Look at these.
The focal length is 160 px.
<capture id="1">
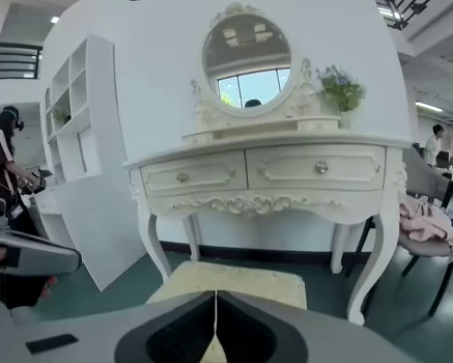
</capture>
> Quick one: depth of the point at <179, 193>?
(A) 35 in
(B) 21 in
(B)
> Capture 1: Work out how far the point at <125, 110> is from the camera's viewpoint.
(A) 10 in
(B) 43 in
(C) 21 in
(B)
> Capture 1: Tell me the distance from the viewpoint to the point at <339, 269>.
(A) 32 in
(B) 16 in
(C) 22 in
(A)
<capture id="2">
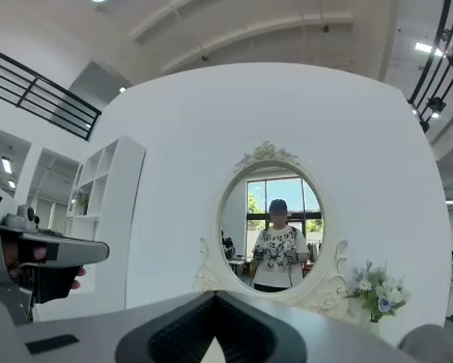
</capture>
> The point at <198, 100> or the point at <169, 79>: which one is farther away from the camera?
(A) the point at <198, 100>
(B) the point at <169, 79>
(B)
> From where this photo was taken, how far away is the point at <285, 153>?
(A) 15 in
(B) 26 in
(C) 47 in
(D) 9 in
(B)
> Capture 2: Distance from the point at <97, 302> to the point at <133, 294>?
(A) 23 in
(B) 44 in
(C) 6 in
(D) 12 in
(D)
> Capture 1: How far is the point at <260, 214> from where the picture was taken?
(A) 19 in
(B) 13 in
(A)
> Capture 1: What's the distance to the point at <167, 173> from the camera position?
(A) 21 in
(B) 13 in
(A)
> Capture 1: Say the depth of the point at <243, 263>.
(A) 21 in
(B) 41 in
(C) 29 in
(B)
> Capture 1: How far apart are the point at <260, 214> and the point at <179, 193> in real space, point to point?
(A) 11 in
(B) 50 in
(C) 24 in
(A)
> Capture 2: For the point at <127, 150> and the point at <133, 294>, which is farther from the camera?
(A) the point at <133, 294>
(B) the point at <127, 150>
(B)
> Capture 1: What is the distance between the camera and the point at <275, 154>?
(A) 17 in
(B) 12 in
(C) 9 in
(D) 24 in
(A)
